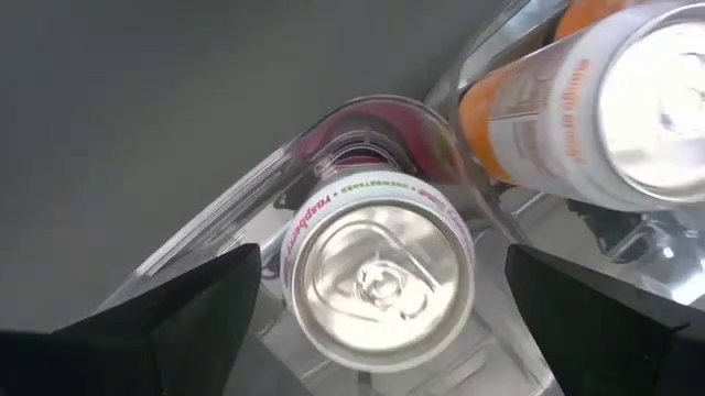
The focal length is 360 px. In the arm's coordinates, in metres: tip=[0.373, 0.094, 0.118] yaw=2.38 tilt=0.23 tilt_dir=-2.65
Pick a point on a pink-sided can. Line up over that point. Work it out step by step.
Pink-sided can: at (380, 279)
Spot straight below the gripper: (388, 264)
Gap right in the picture ≈ -0.003 m
Gap up in the picture ≈ -0.001 m
Picture right, in the arm's axes = (cos(yaw), sin(yaw)) = (cos(2.38), sin(2.38)) = (-0.724, 0.690)
Picture up, in the arm's axes = (-sin(yaw), cos(yaw)) = (-0.690, -0.724)
Move = gap right * picture right + gap up * picture up = -0.003 * (-0.724, 0.690) + (-0.001) * (-0.690, -0.724) = (0.003, -0.001) m
Target = tip + move = (0.373, 0.094) + (0.003, -0.001) = (0.376, 0.093) m
Distance to move = sqrt(0.003^2 + (-0.001)^2) = 0.003 m
Lined up before the move (within 0.02 m)? 0.003 < 0.02, so yes
